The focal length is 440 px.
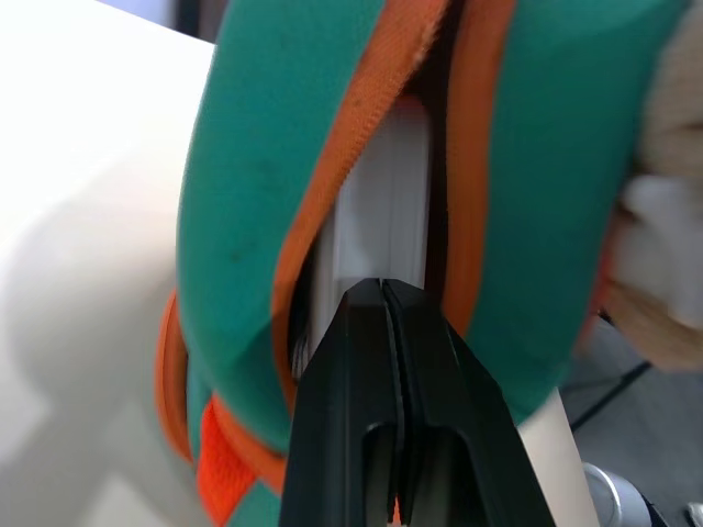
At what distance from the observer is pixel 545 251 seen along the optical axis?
0.307ft

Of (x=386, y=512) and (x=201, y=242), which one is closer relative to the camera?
(x=386, y=512)

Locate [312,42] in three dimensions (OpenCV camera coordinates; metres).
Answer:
(-0.007, -0.040, 0.077)

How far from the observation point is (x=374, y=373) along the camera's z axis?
0.208 feet

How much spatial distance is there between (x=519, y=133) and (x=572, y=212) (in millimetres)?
20

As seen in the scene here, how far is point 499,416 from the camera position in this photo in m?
0.062

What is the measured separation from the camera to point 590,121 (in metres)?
0.089

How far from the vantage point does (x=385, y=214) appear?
0.098 meters

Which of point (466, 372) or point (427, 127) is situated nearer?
point (466, 372)

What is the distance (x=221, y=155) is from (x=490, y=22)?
2.25 inches

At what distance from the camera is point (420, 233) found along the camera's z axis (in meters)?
0.100

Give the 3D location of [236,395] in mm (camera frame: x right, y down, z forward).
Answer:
(-26, 29, 97)

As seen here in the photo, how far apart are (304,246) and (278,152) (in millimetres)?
19

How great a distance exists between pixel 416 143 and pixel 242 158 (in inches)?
1.51

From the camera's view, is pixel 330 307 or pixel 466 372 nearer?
pixel 466 372

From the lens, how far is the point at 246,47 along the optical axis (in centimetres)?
7.9

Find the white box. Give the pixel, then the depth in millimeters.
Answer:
(379,188), 97 millimeters

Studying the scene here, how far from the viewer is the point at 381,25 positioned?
0.074 meters
